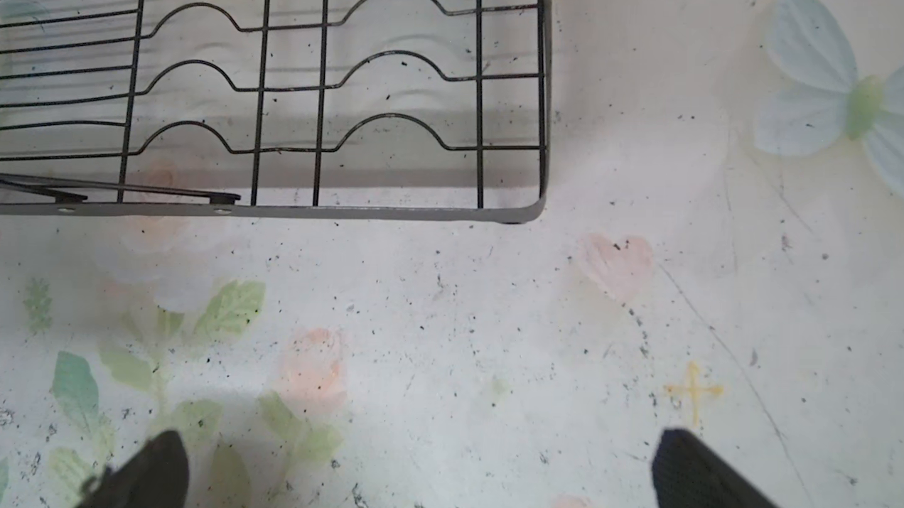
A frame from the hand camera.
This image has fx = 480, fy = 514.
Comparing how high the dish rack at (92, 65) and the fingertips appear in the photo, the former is higher.
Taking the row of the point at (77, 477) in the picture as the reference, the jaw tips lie above it.
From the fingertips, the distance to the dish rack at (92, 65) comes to 0.353 m.
